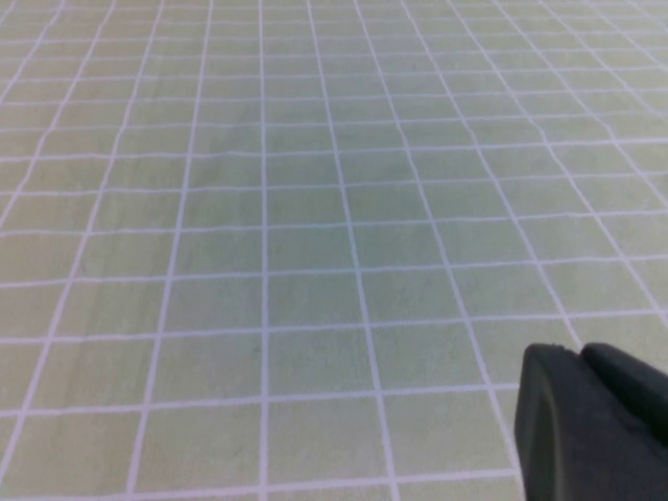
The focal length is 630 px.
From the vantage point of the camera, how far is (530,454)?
0.106m

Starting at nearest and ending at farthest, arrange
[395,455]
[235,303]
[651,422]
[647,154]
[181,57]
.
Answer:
[651,422] < [395,455] < [235,303] < [647,154] < [181,57]

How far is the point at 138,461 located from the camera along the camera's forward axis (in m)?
0.253

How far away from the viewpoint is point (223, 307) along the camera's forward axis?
1.054ft

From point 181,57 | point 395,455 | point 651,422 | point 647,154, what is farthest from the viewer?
point 181,57

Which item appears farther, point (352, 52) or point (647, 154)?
point (352, 52)

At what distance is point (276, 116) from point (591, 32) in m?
0.345

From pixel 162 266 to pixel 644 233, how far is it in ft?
0.915

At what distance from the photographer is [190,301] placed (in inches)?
12.78

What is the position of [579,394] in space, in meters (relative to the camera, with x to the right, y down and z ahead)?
(0.035, 0.019, 0.089)

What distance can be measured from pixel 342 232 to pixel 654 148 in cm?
24.5

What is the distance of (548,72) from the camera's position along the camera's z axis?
0.547 metres

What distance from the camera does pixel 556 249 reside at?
0.361m

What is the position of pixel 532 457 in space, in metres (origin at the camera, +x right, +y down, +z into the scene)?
(0.033, 0.033, 0.104)

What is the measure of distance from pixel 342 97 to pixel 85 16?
0.994ft

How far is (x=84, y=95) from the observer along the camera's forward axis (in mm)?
500

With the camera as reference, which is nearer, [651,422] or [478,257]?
[651,422]

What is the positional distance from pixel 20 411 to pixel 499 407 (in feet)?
0.673

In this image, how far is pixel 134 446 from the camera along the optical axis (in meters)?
0.258

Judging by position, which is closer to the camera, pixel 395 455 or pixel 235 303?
pixel 395 455

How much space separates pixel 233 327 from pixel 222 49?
1.146 ft

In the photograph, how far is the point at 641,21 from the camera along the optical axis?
645 millimetres

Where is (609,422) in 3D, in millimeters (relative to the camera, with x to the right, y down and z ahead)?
(36, 21, 81)
